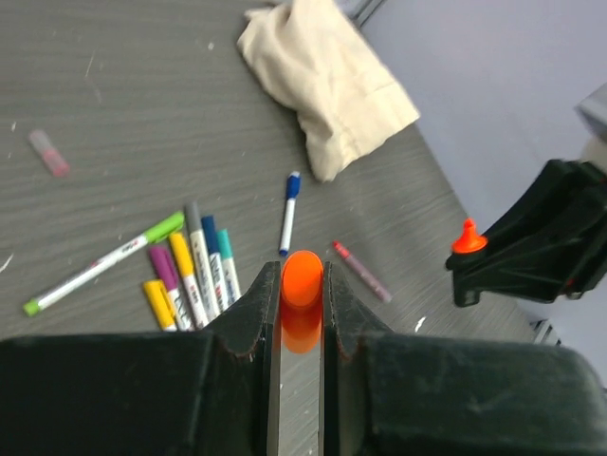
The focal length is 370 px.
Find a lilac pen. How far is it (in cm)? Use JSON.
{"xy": [161, 258], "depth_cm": 32.2}
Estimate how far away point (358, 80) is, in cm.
56.6
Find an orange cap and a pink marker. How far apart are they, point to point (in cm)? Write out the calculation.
Orange cap: pixel (470, 242), depth ≈ 29.0 cm
Pink marker: pixel (41, 142), depth ≈ 30.6 cm
Difference in the image plane ≈ 35.9 cm
Depth difference = 30.6 - 29.0 = 1.6 cm
Straight-line distance = √(difference in the image plane² + depth difference²) = √(35.9² + 1.6²) = 35.9 cm
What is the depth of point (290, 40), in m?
0.497
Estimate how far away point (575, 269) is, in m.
0.279
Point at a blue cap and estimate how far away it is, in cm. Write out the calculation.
Position in the image: (207, 220)
Edge pixels: (206, 216), (213, 253)
Apparent span = √((213 - 206)² + (253 - 216)²) = 38 px
Actual span ≈ 3.8 cm
Depth = focal length · actual span / apparent span = 370 · 3.8 / 38 = 37.0 cm
